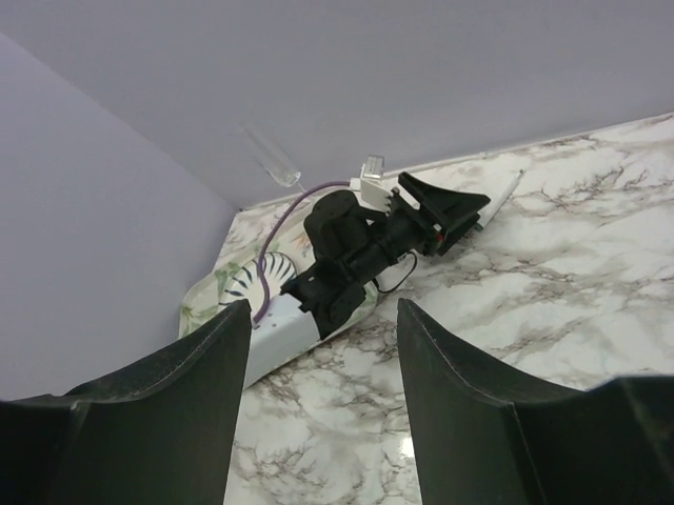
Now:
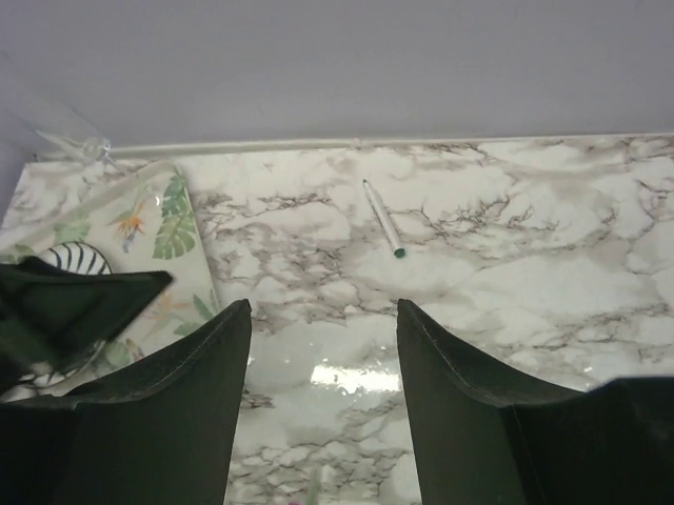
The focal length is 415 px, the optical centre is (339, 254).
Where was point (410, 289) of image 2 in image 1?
[536, 250]
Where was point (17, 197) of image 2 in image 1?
[230, 235]
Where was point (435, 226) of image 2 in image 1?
[555, 200]
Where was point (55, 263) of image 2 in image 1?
[255, 269]
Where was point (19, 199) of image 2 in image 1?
[231, 236]
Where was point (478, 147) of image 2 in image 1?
[590, 137]
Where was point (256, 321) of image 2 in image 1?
[405, 291]
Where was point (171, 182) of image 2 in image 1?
hidden
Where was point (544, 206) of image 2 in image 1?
[659, 168]
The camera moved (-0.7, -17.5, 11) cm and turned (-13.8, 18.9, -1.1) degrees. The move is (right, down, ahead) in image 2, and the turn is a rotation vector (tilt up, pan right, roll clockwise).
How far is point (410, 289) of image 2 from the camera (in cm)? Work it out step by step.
In image 1: (536, 250)
Lens distortion: small
Corrected for the turn = (536, 250) rotated by (13.8, -18.9, 1.1) degrees = (390, 154)
Shift in y = 154 − 289 = -135 px
Pixels from centre = 154 − 254 = -100 px
Depth = (focal length × move down − pixels from centre × move ahead) / shift = (415 × (-17.5) − (-100) × 11) / (-135) = (-7262.5 − (-1100)) / (-135) = -6162.5 / (-135) = 45.6 cm
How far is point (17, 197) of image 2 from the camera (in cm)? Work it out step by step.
In image 1: (230, 235)
Lens distortion: small
Corrected for the turn = (230, 235) rotated by (13.8, -18.9, 1.1) degrees = (54, 115)
Shift in y = 115 − 197 = -82 px
Pixels from centre = 115 − 254 = -139 px
Depth = (focal length × move down − pixels from centre × move ahead) / shift = (415 × (-17.5) − (-139) × 11) / (-82) = (-7262.5 − (-1529)) / (-82) = -5733.5 / (-82) = 69.9 cm
